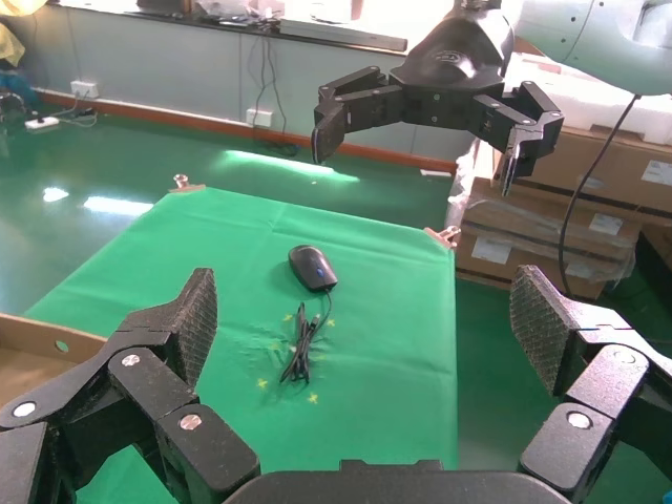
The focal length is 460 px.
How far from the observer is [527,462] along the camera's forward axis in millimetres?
74

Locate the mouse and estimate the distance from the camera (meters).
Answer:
[314, 266], 0.733 meters

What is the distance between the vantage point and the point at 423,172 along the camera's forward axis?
2.972 meters

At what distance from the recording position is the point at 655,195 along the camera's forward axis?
166.1cm

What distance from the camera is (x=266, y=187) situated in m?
2.617

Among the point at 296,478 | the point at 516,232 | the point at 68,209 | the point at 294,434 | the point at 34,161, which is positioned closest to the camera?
the point at 296,478

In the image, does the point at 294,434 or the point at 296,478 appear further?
the point at 294,434

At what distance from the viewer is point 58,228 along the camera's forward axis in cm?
210.5

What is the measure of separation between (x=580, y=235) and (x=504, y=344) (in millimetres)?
536

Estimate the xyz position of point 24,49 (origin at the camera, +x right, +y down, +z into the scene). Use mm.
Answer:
(-2059, -1337, 3009)

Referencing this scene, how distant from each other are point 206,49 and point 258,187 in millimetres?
1046

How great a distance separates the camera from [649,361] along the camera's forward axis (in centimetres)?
10.4

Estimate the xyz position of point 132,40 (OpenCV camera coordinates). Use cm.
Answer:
(-132.6, -138.1, 297.7)

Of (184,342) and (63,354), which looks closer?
(184,342)

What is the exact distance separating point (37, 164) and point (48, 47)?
1.050m

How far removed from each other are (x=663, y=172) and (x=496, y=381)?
3.123 ft

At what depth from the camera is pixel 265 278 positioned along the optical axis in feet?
2.407

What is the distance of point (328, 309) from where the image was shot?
68.5 cm
